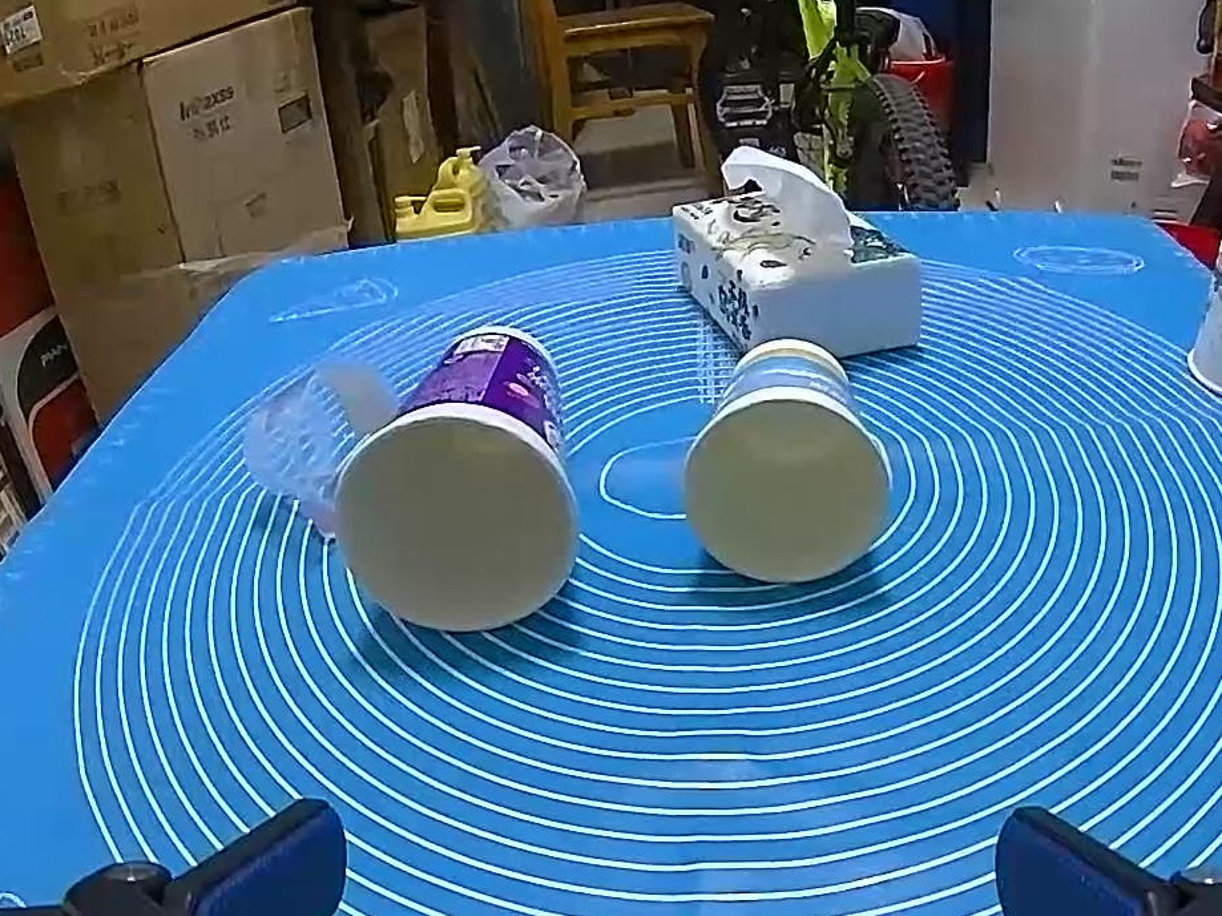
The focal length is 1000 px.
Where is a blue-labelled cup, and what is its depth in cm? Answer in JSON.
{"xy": [790, 472], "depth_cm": 32.1}
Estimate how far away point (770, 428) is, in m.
0.314
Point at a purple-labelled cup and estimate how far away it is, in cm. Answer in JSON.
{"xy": [464, 492], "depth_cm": 30.7}
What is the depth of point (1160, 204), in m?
1.356
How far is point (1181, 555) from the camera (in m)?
0.342
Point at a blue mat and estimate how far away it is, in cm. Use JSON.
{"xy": [743, 745], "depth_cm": 28.8}
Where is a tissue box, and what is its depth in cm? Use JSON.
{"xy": [797, 286], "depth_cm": 44.5}
